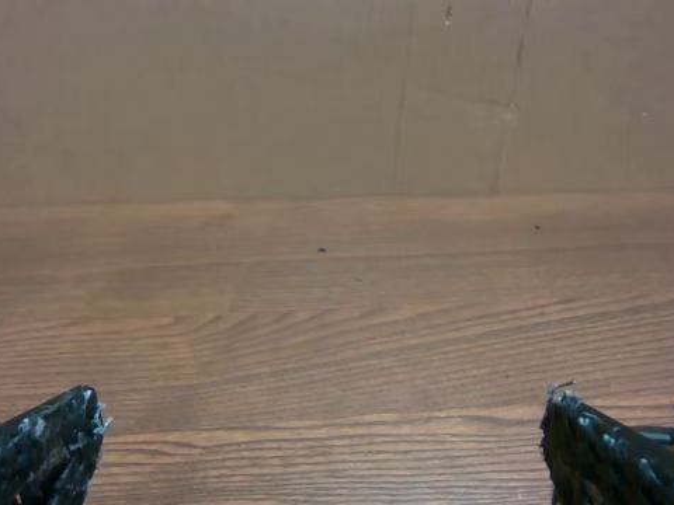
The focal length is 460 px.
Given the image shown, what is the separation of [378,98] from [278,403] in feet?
1.336

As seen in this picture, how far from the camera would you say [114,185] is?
23.13 inches

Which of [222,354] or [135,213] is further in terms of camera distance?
[135,213]

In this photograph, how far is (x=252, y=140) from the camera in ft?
1.905

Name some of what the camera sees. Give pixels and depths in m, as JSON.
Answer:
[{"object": "brown cardboard wall", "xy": [299, 97], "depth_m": 0.563}]

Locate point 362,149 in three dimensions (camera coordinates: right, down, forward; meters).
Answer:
(0.034, -0.136, 0.604)

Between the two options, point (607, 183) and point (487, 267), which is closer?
point (487, 267)

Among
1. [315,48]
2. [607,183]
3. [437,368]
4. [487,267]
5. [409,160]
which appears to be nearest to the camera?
[437,368]

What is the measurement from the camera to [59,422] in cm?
7.9

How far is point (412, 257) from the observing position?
490mm

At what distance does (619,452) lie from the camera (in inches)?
2.84

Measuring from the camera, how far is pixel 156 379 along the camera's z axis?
12.99 inches

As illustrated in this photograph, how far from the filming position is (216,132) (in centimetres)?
57.1

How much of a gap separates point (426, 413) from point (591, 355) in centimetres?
15.3

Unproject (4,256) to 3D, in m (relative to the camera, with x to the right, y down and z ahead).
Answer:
(-0.355, 0.004, 0.477)

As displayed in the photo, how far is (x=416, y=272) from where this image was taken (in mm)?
465

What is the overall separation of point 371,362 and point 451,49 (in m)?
0.408

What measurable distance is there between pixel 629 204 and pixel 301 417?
22.28 inches
